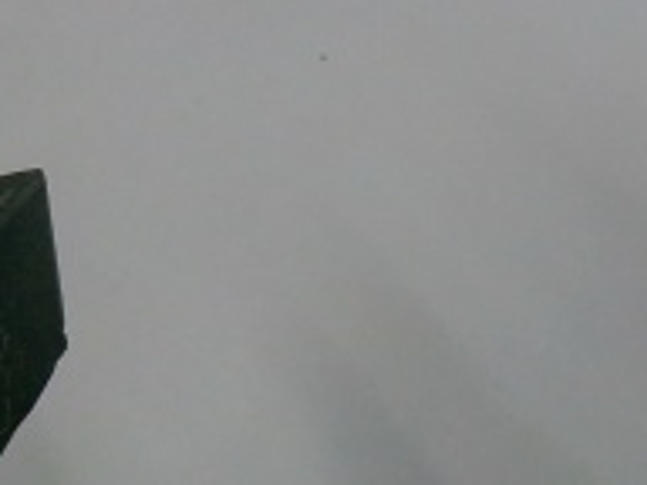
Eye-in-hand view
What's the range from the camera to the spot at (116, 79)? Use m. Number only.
0.257
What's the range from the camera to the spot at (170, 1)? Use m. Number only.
0.279
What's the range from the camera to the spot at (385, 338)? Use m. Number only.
0.197
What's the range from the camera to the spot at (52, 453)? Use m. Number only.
0.185
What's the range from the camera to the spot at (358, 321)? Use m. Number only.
0.201
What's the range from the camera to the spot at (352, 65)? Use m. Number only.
0.254
